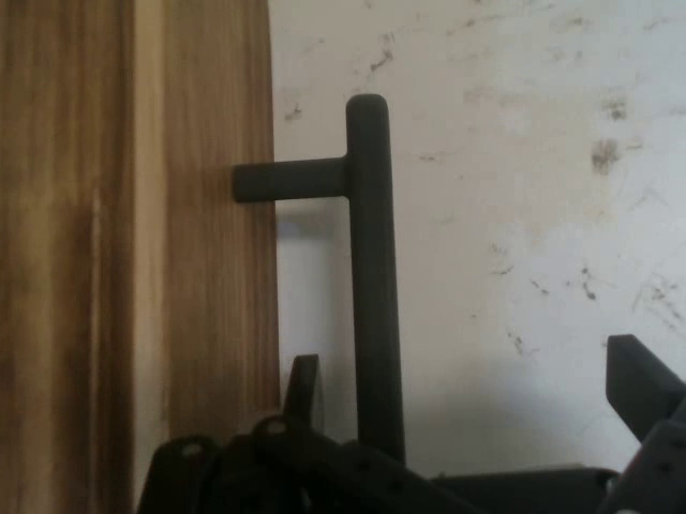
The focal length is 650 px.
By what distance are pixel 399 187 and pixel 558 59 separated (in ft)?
0.283

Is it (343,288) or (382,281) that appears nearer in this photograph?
(382,281)

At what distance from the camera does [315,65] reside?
29.8cm

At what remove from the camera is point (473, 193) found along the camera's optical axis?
0.279 metres

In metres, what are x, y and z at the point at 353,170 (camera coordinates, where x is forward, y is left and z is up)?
(0.227, -0.003, 0.030)

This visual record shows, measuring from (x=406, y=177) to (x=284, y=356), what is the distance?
0.096 m

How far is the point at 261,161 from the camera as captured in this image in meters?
0.276

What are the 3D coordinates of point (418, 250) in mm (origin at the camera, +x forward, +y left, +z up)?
(281, -32, 3)

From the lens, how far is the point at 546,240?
27.1cm

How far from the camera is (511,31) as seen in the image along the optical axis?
283 mm

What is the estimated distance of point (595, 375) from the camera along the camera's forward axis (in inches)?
10.30

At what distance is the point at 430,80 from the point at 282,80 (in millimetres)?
68

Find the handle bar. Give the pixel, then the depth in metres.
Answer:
(374, 268), 0.222 metres

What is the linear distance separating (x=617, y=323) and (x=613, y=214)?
44 mm

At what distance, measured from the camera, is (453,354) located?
273 mm

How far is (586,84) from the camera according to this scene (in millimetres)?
275

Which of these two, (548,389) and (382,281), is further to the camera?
(548,389)
